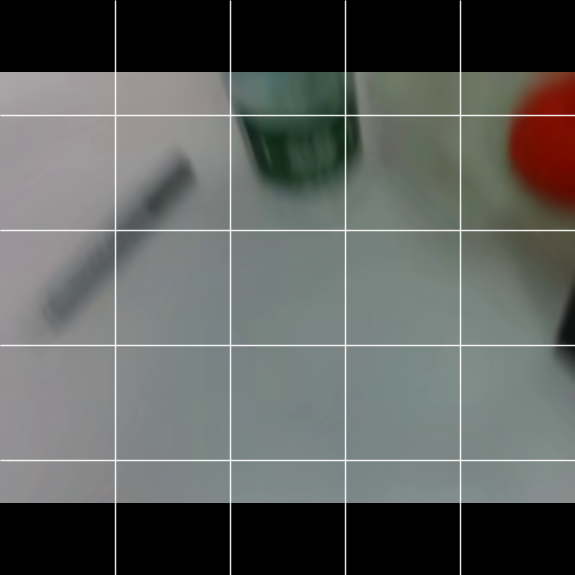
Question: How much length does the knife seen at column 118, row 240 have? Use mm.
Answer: 106 mm

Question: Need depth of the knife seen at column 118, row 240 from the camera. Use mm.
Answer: 391 mm

